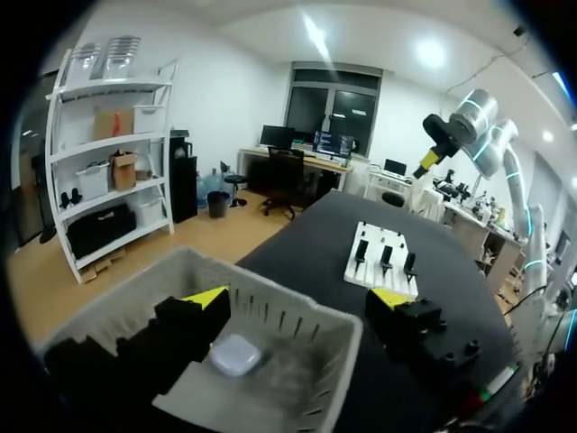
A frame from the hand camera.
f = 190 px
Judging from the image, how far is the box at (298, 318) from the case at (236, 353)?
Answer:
8.4 centimeters
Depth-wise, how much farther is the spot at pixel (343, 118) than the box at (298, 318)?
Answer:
266.9 centimeters
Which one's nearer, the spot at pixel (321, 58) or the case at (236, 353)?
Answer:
The case at (236, 353)
